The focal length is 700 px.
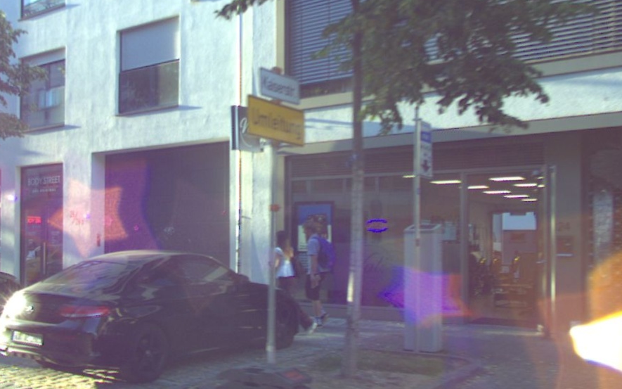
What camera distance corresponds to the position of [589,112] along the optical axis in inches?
441

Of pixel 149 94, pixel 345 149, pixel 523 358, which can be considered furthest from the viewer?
pixel 149 94

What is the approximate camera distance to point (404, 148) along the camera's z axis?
1284 centimetres

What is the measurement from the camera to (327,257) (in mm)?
11713

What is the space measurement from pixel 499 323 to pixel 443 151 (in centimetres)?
299

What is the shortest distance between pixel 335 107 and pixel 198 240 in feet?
14.3

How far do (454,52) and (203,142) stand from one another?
8.32 metres

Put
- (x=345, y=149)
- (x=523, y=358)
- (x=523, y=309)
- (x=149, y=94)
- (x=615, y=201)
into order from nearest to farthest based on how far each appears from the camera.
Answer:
(x=523, y=358) → (x=615, y=201) → (x=345, y=149) → (x=523, y=309) → (x=149, y=94)

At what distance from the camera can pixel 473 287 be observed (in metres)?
12.3

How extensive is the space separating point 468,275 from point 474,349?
225cm

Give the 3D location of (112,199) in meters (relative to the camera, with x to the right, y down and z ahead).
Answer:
(-4.81, 0.10, 16.61)

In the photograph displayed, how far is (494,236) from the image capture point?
102ft

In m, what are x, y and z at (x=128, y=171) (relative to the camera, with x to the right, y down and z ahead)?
(-4.37, -0.55, 16.40)

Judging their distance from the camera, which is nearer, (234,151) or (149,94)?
(234,151)

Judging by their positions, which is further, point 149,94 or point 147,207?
point 149,94

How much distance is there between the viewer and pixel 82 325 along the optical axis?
22.4 feet

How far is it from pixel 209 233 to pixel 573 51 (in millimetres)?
7508

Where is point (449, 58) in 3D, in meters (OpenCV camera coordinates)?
(1.30, -1.29, 7.37)

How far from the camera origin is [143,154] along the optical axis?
1621 centimetres

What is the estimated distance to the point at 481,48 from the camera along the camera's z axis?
7.67m

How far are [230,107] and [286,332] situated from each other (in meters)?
5.96

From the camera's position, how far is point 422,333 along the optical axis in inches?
456
